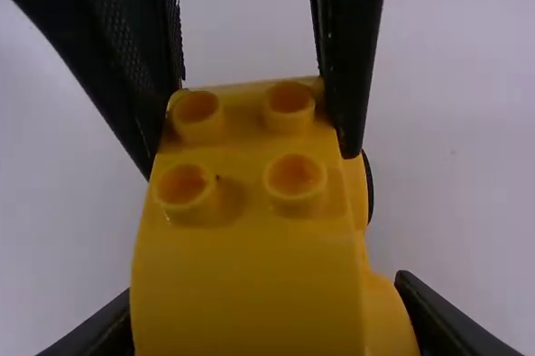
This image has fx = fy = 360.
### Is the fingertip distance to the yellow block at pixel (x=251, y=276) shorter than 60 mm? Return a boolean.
True

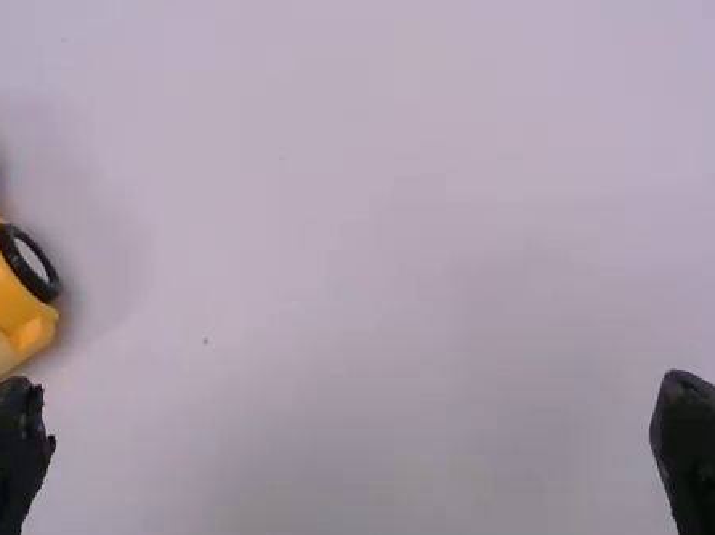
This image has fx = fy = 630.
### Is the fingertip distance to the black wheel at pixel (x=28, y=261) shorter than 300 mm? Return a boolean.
True

